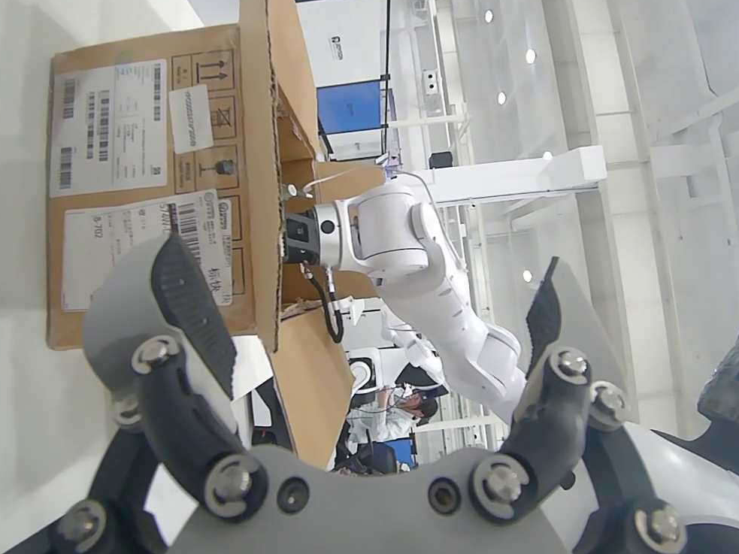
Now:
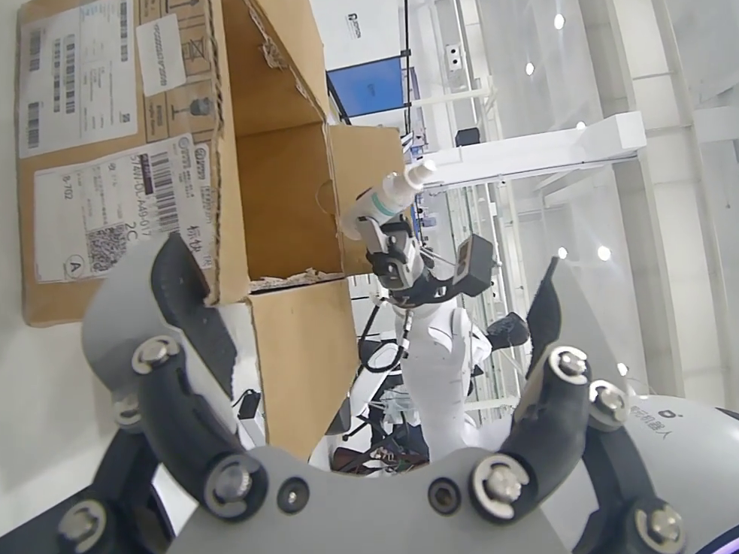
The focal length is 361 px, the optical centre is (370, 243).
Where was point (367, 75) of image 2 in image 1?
[347, 95]
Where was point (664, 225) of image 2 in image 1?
[621, 253]
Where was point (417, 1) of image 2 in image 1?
[398, 26]
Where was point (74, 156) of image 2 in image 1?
[104, 200]
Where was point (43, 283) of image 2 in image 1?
[69, 311]
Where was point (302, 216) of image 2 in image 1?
hidden
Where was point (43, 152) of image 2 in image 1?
[74, 193]
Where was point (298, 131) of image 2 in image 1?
[289, 166]
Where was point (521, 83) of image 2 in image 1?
[493, 112]
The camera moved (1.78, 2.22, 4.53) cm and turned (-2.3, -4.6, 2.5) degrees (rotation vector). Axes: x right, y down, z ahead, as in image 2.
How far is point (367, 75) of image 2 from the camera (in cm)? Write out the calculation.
Match in image 1: (347, 95)
Lens distortion: small
With the camera's turn undone = (347, 95) rotated by (2.3, 4.6, -2.5) degrees = (369, 79)
Disparity in y = 79 − 75 = 4 px, too small to triangulate
Depth ≈ 402.1 cm
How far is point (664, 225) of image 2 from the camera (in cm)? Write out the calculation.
Match in image 1: (621, 253)
Lens distortion: too large to triangulate
Depth ≈ 419.8 cm
